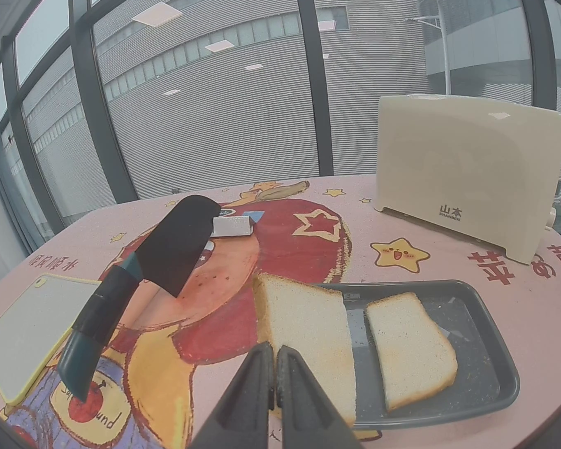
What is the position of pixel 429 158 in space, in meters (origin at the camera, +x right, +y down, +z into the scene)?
(0.174, -0.080, 0.216)

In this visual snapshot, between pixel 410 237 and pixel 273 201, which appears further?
pixel 273 201

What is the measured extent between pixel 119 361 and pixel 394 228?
0.334 metres

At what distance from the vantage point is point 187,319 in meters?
0.178

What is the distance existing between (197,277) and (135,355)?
0.106 meters

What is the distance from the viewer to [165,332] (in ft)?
0.541

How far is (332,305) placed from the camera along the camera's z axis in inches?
4.63

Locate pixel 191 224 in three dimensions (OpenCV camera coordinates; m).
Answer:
(-0.112, 0.000, 0.258)

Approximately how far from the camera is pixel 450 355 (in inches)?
3.84

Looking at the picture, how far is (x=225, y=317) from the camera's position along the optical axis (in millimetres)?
175

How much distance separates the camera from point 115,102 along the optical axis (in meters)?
1.141

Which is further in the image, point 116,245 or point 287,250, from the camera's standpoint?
point 116,245

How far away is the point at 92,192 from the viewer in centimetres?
150.6

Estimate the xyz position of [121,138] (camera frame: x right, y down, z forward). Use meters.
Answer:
(-1.132, -0.640, 1.264)

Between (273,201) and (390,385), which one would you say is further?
(273,201)

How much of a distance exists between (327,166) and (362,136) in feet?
0.808

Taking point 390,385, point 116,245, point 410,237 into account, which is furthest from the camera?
point 116,245

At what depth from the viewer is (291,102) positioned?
104.9 cm

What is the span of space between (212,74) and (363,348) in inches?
53.39

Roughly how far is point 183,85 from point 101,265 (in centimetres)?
120.4

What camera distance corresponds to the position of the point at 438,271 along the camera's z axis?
17.9cm

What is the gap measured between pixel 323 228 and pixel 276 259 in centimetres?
8.4

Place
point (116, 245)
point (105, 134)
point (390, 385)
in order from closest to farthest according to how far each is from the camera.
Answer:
1. point (390, 385)
2. point (116, 245)
3. point (105, 134)
